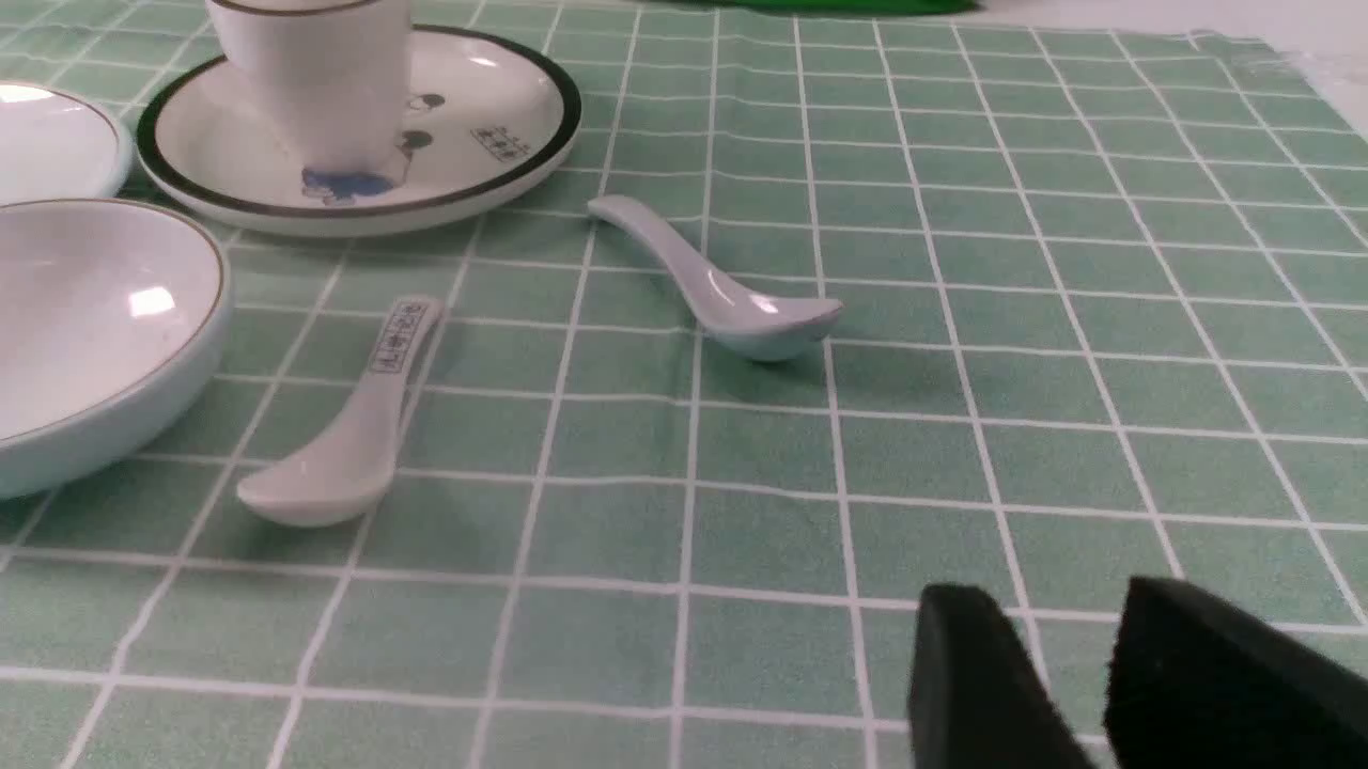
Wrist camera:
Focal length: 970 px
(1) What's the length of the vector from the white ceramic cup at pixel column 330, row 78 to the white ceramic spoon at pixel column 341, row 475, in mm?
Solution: Roughly 185 mm
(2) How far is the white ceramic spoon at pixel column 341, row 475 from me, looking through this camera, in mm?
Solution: Roughly 284 mm
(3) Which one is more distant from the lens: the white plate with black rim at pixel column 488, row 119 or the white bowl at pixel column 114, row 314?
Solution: The white plate with black rim
